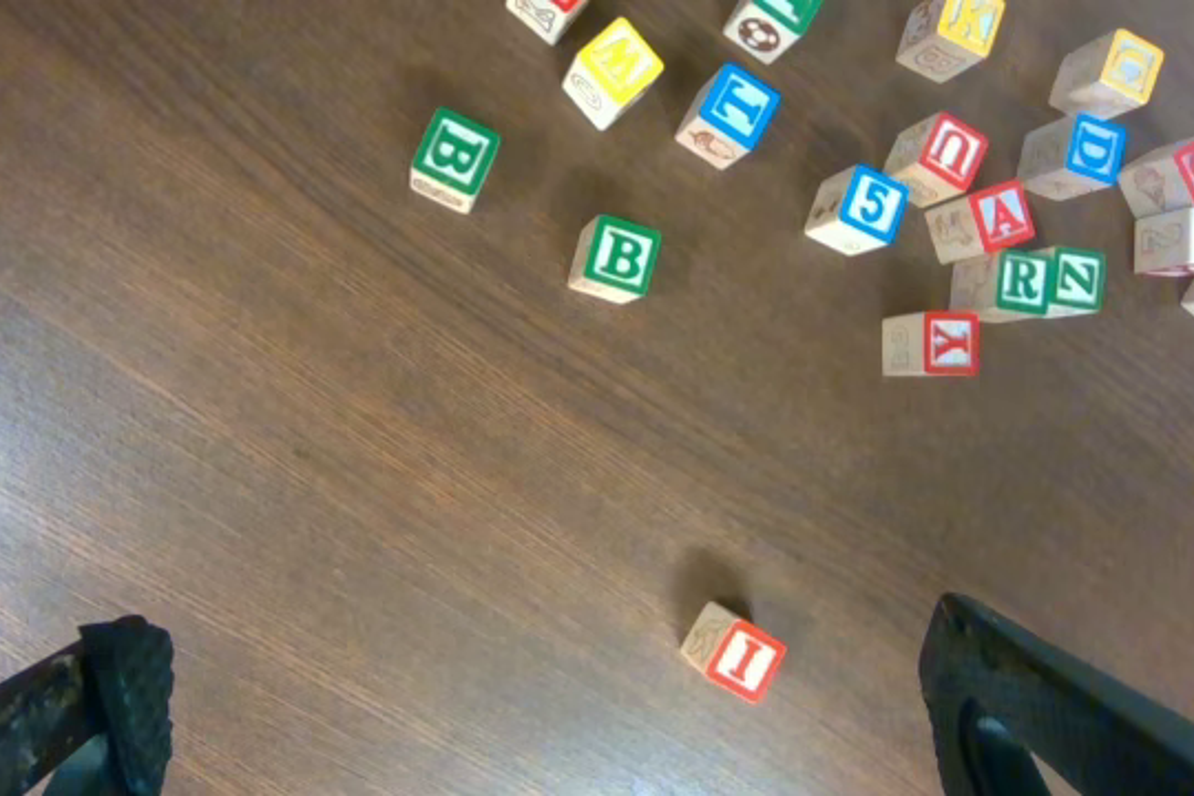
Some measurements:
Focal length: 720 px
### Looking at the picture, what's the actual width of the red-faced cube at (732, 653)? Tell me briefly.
About 4.1 centimetres across.

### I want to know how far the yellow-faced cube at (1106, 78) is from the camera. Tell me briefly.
About 35.8 centimetres.

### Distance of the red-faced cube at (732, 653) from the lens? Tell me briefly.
Depth: 32.8 centimetres.

